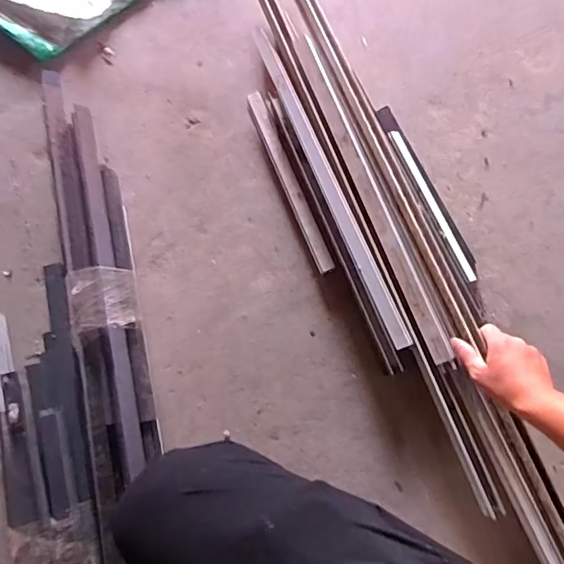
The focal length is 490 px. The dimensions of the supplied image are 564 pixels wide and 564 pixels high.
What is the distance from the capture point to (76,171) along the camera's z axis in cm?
76.8

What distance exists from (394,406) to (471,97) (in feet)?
1.79

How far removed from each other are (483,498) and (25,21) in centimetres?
107.8

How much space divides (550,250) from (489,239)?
0.327 ft

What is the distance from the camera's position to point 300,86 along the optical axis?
0.81 m

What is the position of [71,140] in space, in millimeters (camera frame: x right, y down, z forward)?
(-334, -225, 782)

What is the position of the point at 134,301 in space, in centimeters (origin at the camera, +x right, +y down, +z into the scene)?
(-22.5, 2.9, 75.2)

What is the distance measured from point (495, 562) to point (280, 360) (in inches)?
16.77

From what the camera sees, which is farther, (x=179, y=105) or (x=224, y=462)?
(x=179, y=105)

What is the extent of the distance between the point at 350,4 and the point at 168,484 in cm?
82.8

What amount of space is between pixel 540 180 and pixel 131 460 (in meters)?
0.78

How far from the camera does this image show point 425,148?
84.1 centimetres

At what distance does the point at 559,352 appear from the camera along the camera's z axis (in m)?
0.78

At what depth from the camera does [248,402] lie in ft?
2.52

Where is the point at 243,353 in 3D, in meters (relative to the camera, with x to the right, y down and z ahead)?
(-0.062, 0.113, 0.781)

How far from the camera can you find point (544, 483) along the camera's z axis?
648 millimetres

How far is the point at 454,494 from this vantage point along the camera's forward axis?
74.3 cm

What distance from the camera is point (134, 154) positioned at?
2.755ft

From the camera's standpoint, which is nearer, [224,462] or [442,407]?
[224,462]

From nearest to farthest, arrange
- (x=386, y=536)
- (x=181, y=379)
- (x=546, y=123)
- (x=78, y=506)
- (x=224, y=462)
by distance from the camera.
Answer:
(x=386, y=536) → (x=224, y=462) → (x=78, y=506) → (x=181, y=379) → (x=546, y=123)

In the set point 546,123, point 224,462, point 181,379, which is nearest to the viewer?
point 224,462

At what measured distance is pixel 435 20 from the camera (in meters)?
0.88

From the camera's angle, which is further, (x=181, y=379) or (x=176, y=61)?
(x=176, y=61)
